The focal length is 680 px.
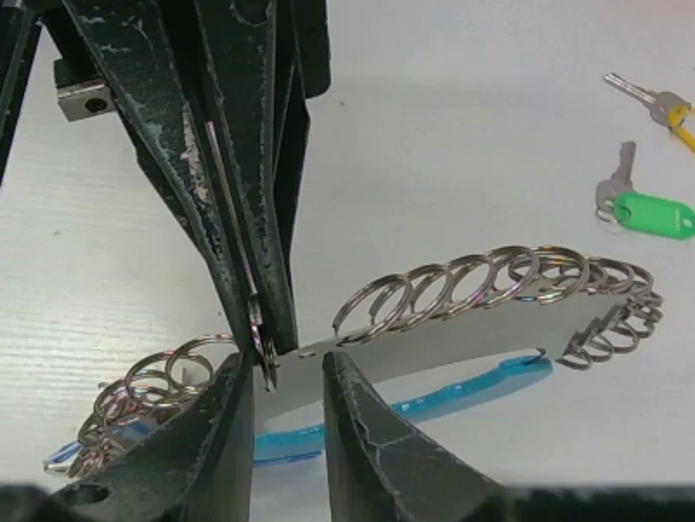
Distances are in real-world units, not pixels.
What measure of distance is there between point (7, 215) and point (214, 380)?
256mm

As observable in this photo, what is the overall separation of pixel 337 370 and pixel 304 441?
0.180 meters

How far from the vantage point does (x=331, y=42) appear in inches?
15.87

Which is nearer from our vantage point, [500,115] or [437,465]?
[437,465]

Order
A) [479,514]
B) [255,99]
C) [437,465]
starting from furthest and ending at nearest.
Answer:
[255,99] → [437,465] → [479,514]

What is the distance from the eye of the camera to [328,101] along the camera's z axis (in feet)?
1.262

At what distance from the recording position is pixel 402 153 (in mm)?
377

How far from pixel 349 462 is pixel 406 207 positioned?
28.1 centimetres

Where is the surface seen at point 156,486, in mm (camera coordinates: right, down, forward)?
(-22, 26, 74)

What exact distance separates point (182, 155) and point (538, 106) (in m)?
0.308

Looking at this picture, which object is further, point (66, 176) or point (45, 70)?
point (45, 70)

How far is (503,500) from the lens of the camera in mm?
34

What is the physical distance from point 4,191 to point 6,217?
1.5 centimetres

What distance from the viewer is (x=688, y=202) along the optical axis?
0.391 m

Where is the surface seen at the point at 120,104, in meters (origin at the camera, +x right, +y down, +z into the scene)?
(-0.047, -0.032, 0.137)

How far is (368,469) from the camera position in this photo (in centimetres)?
8.3

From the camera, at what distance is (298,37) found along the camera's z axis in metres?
0.178

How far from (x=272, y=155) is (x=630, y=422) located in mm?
258

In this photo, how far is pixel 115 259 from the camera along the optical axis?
12.84 inches

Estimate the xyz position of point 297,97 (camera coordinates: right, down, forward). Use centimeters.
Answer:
(-1.4, -4.6, 19.1)

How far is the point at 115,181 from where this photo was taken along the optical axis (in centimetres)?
34.4

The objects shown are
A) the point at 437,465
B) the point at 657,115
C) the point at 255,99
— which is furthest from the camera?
the point at 657,115

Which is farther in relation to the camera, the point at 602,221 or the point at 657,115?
the point at 657,115
